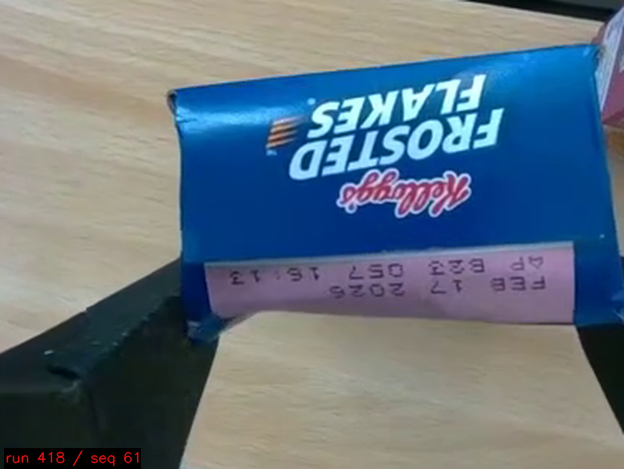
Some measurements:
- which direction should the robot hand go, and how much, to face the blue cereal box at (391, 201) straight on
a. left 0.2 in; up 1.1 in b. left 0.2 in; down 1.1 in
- a
